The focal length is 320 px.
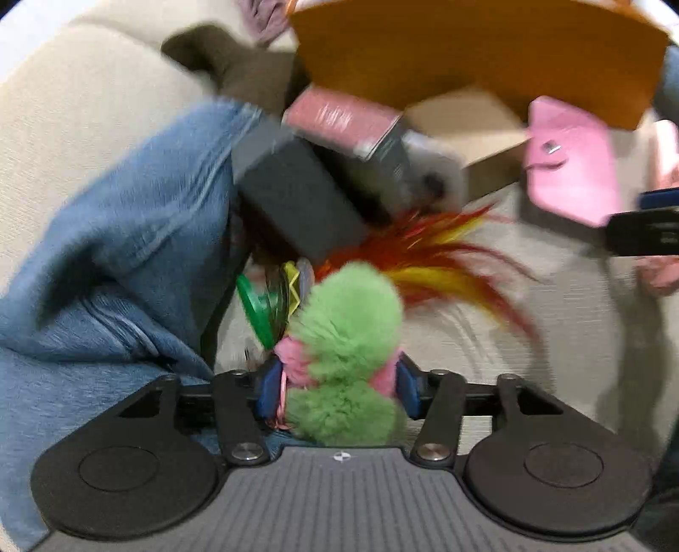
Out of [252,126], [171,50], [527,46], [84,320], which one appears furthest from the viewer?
[171,50]

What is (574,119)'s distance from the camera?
0.15 metres

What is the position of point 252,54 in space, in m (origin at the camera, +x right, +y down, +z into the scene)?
(-0.097, -0.252, 0.269)

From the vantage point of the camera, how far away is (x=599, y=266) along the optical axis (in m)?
0.14

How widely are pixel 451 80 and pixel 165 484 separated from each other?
219 mm

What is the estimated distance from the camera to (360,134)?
0.11 m

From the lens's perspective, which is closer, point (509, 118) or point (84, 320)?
point (84, 320)

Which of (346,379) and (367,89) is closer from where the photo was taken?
(346,379)

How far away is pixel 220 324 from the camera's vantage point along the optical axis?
20.1cm

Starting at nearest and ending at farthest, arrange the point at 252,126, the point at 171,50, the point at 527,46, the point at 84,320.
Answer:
the point at 84,320
the point at 527,46
the point at 252,126
the point at 171,50

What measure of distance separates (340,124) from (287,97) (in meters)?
0.18

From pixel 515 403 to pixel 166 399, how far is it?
98 mm

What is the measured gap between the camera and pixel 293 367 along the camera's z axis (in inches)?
4.58

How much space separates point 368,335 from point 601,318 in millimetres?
142

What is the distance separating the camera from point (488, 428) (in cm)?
13.7

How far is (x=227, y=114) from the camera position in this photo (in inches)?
7.12

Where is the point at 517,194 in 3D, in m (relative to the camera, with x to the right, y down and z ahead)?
(0.115, -0.058, 0.175)

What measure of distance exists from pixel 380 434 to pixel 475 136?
15.6 cm

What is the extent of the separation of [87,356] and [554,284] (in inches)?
9.01

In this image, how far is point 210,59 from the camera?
291 mm

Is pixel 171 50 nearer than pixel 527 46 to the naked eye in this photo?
No

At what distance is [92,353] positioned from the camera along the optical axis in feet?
0.29

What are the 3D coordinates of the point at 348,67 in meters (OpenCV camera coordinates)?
(0.005, -0.126, 0.152)
